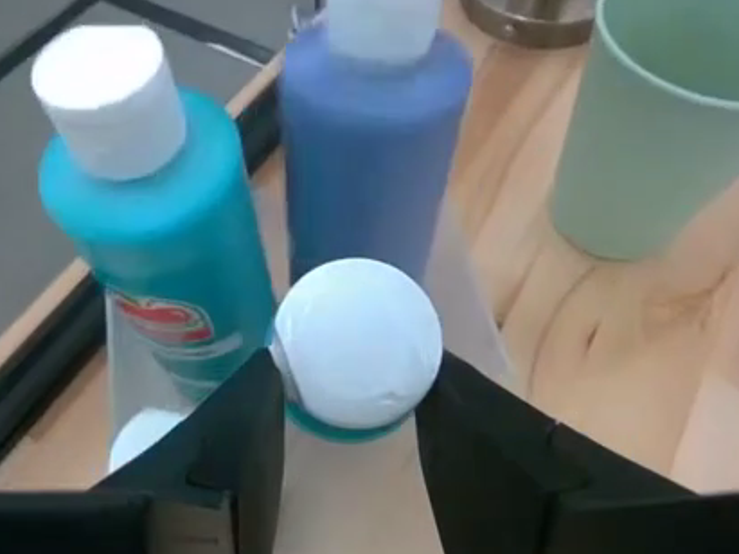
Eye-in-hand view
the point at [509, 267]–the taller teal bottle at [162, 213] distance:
0.192 metres
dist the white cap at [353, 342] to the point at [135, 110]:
0.065 metres
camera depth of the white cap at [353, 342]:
0.092 metres
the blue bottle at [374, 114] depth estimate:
0.128 metres
